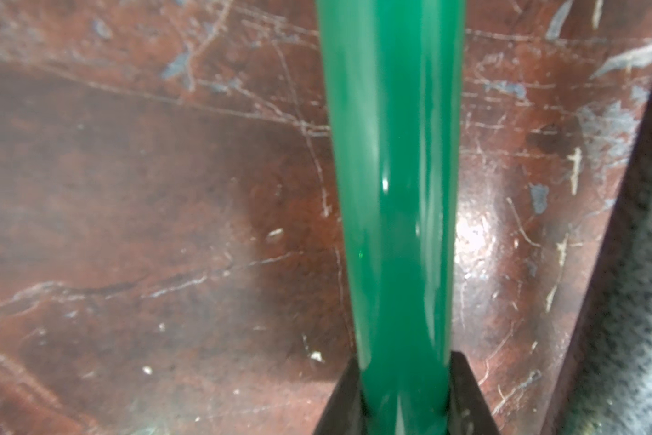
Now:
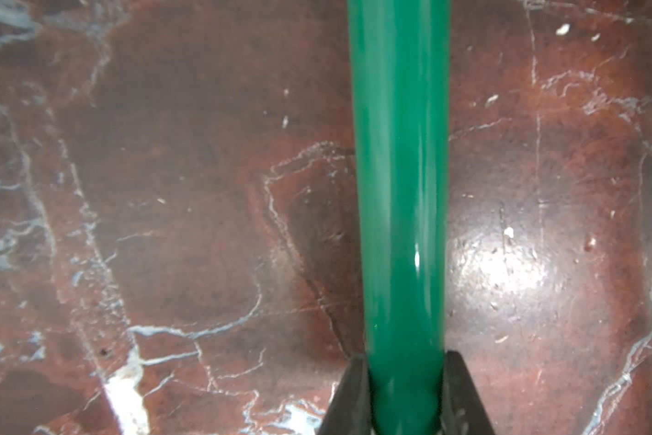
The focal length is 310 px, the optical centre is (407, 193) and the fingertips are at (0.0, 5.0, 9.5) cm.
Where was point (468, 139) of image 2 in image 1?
[250, 274]
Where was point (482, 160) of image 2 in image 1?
[272, 293]
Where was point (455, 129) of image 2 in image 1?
[232, 265]
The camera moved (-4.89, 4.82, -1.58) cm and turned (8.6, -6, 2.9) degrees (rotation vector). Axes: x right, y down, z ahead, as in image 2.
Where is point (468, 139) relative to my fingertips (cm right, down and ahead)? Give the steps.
Match in image 1: (250, 274)
Lens distortion: small
With the camera's turn undone = (250, 274) rotated by (-8.6, 6, -2.9) degrees = (287, 328)
Parallax in y = 328 - 139 = 189 px
Pixels from centre = 328 - 193 = 135 px
Depth = (focal length * move down - pixels from centre * move ahead) / parallax = (310 * 4.82 - 135 * (-1.58)) / 189 = (1494.2 - (-213.3)) / 189 = 1707.5 / 189 = 9.0 cm
Right of the camera = (x - centre x) * depth / focal length = (468 - 407) * 9.0 / 310 = 1.8 cm
Down from the camera = (y - centre y) * depth / focal length = (139 - 193) * 9.0 / 310 = -1.6 cm
From the fingertips = (right, down, depth) - fingertips = (1.8, -1.6, 9.0) - (0.0, 5.0, 9.5) = (1.8, -6.6, -0.5) cm
Would closing now pinch that exact spot? no
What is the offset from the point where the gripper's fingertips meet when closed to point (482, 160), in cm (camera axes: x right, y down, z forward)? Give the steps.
Match in image 1: (272, 293)
Lens distortion: small
With the camera's turn undone = (272, 293) rotated by (-8.6, 6, -2.9) degrees = (308, 348)
Parallax in y = 348 - 160 = 188 px
Pixels from centre = 348 - 193 = 155 px
Depth = (focal length * move down - pixels from centre * move ahead) / parallax = (310 * 4.82 - 155 * (-1.58)) / 188 = (1494.2 - (-244.9)) / 188 = 1739.1 / 188 = 9.3 cm
Right of the camera = (x - centre x) * depth / focal length = (482 - 407) * 9.3 / 310 = 2.2 cm
Down from the camera = (y - centre y) * depth / focal length = (160 - 193) * 9.3 / 310 = -1.0 cm
From the fingertips = (right, down, depth) - fingertips = (2.2, -1.0, 9.3) - (0.0, 5.0, 9.5) = (2.2, -6.0, -0.2) cm
Would closing now pinch that exact spot? no
